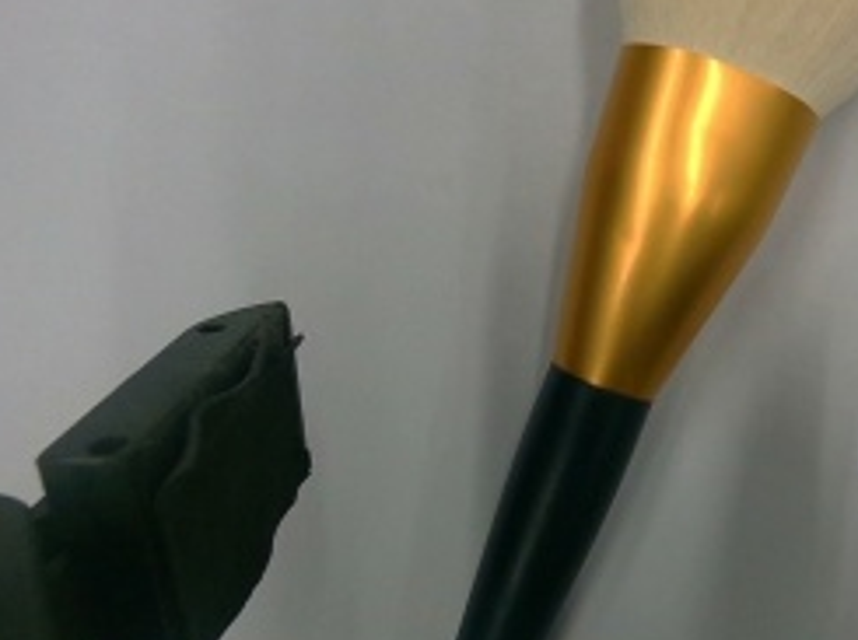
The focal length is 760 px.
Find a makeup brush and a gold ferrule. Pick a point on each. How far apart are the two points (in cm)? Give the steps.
Makeup brush: pixel (761, 40), depth ≈ 9.6 cm
Gold ferrule: pixel (702, 131), depth ≈ 10.0 cm
Offset in the image plane ≈ 1.2 cm
Depth offset = 10.0 - 9.6 = 0.4 cm
Distance = sqrt(offset in the image plane^2 + depth offset^2) = sqrt(1.2^2 + 0.4^2) = 1.3 cm
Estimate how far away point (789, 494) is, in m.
0.12
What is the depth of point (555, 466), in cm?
11.5
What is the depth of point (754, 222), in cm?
10.4
